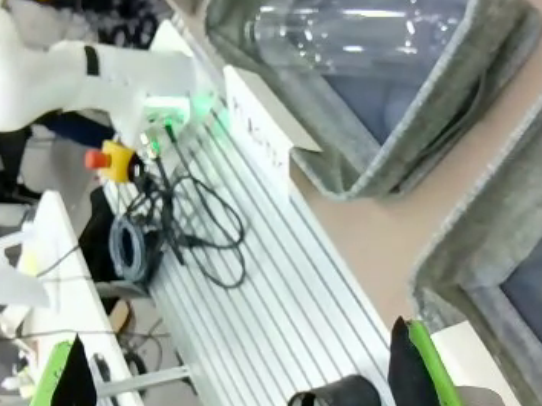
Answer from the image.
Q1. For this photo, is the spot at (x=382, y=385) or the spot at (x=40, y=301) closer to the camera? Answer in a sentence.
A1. Pretty sure it's the spot at (x=382, y=385).

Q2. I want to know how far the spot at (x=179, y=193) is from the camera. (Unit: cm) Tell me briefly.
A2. About 101.0 cm.

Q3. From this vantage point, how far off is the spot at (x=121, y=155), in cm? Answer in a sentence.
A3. It's 108.4 cm away.

